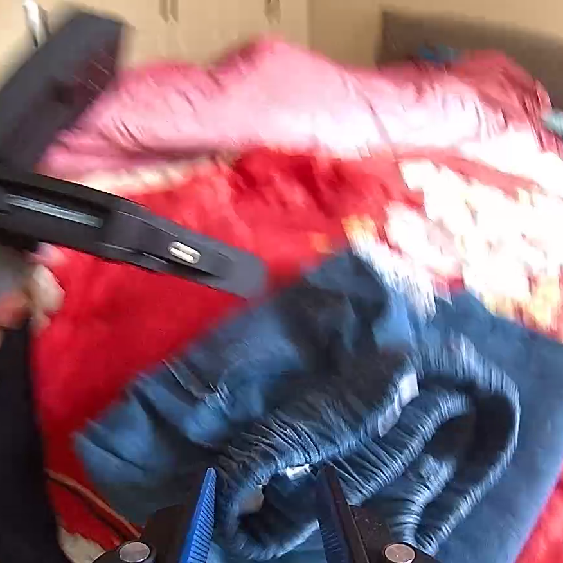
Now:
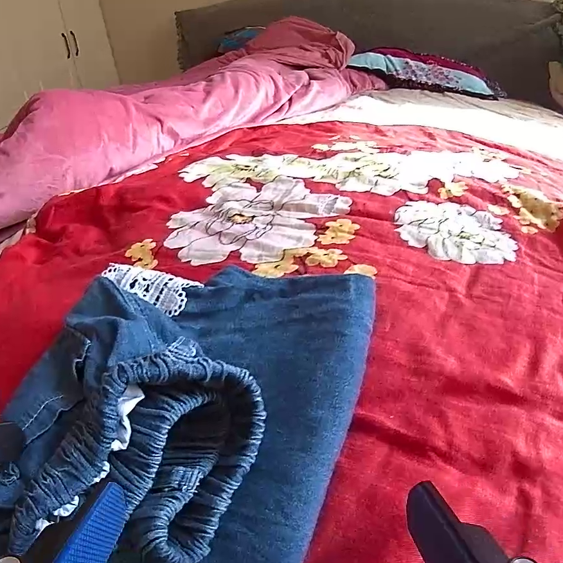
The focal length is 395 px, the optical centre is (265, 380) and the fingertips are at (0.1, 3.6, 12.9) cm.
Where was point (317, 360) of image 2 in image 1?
[549, 415]
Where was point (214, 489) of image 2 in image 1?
[456, 492]
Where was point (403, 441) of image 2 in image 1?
out of view
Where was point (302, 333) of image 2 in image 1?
[539, 385]
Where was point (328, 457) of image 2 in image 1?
[540, 503]
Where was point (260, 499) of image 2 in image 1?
[480, 519]
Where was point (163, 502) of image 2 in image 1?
[418, 489]
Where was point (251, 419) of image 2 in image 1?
[505, 441]
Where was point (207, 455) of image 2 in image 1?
[446, 458]
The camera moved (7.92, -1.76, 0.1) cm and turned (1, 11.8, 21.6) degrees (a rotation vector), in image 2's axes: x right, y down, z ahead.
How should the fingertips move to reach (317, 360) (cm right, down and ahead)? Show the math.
Same point in image 1: (549, 415)
Lens distortion: too large to triangulate
Depth ≈ 18.3 cm
Right of the camera = (x - centre x) * depth / focal length = (317 - 265) * 18.3 / 395 = 2.4 cm
Down from the camera = (y - centre y) * depth / focal length = (360 - 380) * 18.3 / 395 = -0.9 cm
Offset = (right, down, depth) - fingertips = (2.4, -0.9, 18.3) - (0.1, 3.6, 12.9) = (2.3, -4.5, 5.4) cm
Is that point where the fingertips would close? no
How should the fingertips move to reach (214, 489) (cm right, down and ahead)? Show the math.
Same point in image 1: (456, 492)
Lens distortion: too large to triangulate
Depth ≈ 14.5 cm
Right of the camera = (x - centre x) * depth / focal length = (214 - 265) * 14.5 / 395 = -1.9 cm
Down from the camera = (y - centre y) * depth / focal length = (489 - 380) * 14.5 / 395 = 4.0 cm
Offset = (right, down, depth) - fingertips = (-1.9, 4.0, 14.5) - (0.1, 3.6, 12.9) = (-2.0, 0.4, 1.6) cm
Is that point where the fingertips would close? maybe
